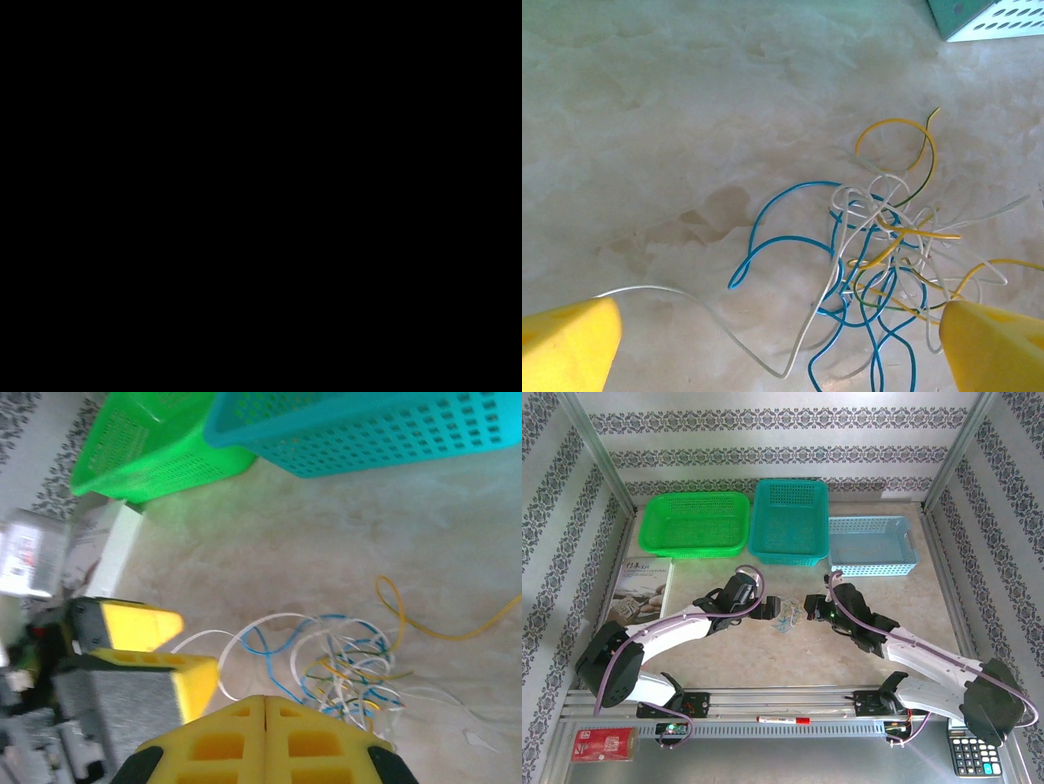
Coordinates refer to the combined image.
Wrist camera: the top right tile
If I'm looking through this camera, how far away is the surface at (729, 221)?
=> 179 mm.
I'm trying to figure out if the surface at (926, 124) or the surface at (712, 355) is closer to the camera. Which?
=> The surface at (712, 355).
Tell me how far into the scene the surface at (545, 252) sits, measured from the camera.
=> 148 mm.
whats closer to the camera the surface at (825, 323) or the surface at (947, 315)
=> The surface at (947, 315).
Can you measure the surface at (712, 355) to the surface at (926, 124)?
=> 215 mm.
